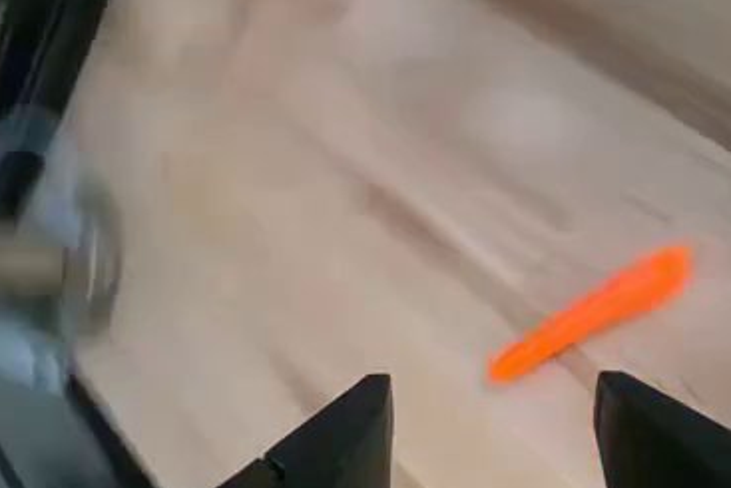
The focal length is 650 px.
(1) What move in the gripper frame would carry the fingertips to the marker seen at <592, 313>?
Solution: right by 48 mm; down by 37 mm; forward by 125 mm
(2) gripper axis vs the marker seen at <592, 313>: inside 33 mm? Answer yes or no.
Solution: no
